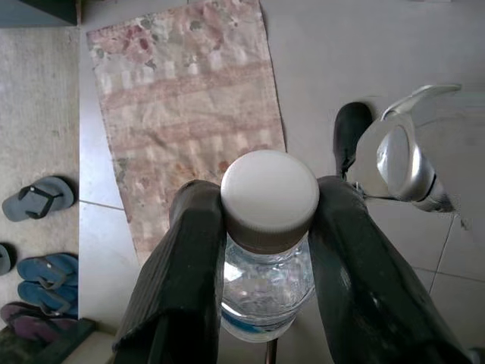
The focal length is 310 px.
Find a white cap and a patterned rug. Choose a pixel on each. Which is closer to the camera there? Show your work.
White cap: at (268, 189), depth ≈ 8.1 cm
Patterned rug: at (182, 98), depth ≈ 67.0 cm
Comparison: 8.1 < 67.0
Closer to the camera: white cap
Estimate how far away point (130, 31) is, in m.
0.661
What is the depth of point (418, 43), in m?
0.556
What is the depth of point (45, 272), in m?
0.881
